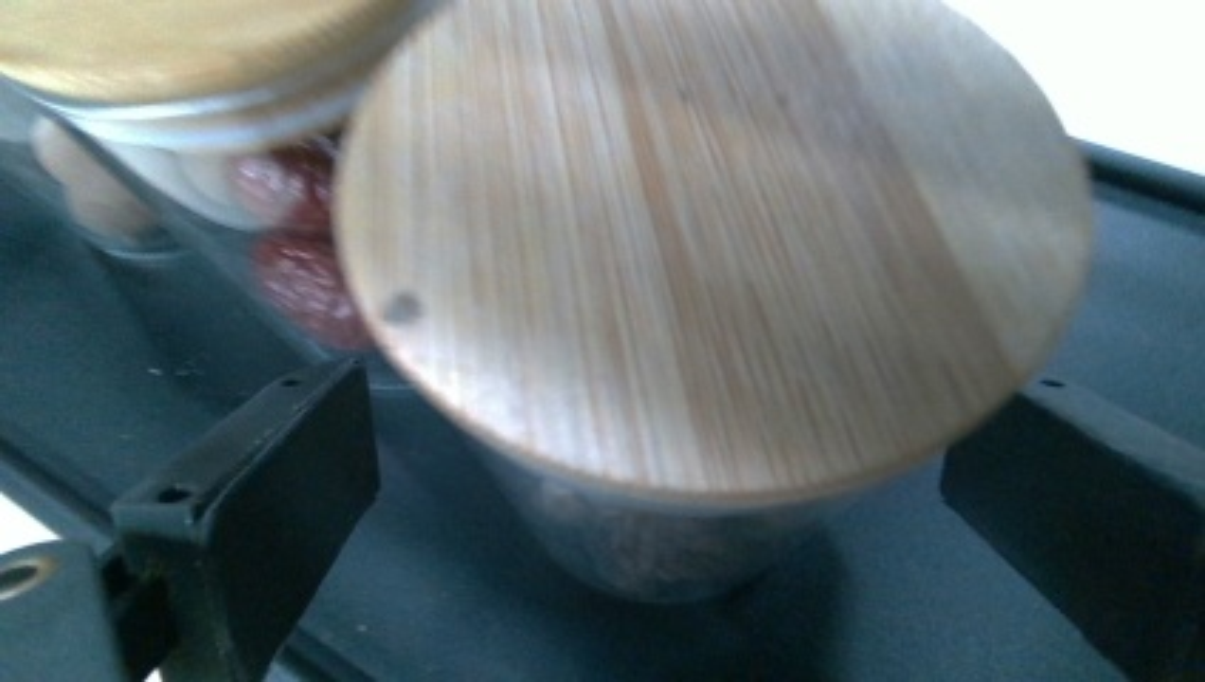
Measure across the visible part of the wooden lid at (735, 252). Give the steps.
Physical span ≈ 6.1 cm
Edge pixels: (342, 252), (1089, 252)
Span in the image = 1089 - 342 = 747 px
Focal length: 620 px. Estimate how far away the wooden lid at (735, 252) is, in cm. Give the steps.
Distance from the camera = focal length * physical span / span in the image = 620 * 6.1 / 747 = 5.1 cm
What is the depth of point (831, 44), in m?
0.06
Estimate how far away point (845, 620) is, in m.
0.12
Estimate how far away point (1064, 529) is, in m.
0.07
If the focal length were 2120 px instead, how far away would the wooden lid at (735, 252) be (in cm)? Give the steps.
Distance from the camera = focal length * physical span / span in the image = 2120 * 6.1 / 747 = 17.3 cm
